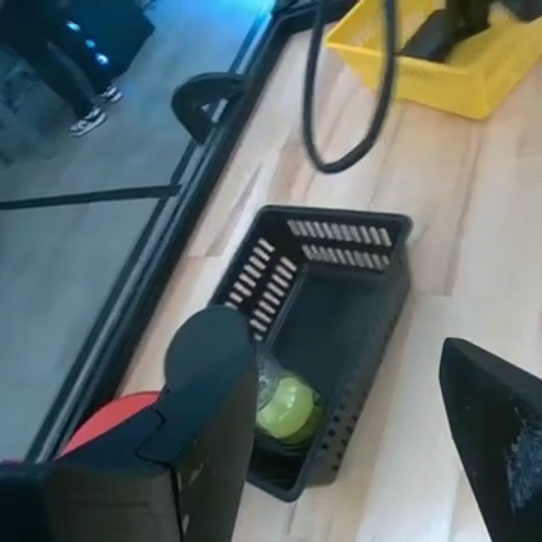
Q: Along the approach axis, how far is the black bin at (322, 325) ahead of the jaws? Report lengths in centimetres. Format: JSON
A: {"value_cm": 19.0}
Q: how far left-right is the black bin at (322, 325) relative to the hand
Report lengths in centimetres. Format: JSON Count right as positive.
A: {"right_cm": -0.3}
